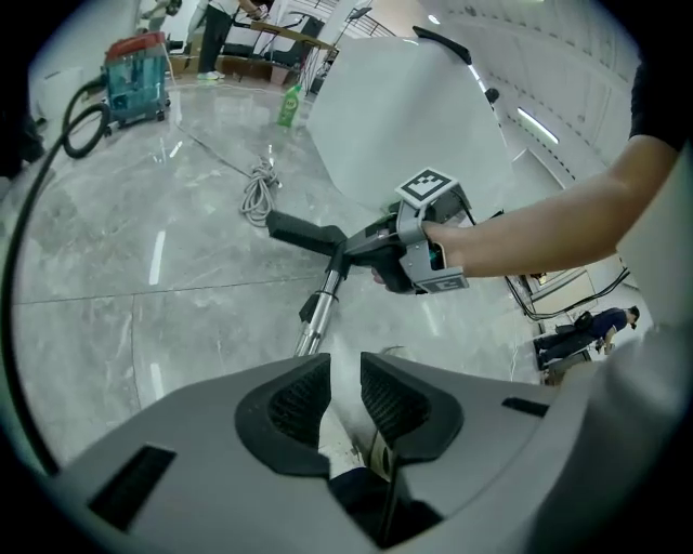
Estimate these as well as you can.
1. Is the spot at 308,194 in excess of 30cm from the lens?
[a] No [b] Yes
[b]
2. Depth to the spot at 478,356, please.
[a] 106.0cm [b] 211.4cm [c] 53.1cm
[c]
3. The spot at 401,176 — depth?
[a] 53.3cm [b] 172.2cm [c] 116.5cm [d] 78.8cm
[a]
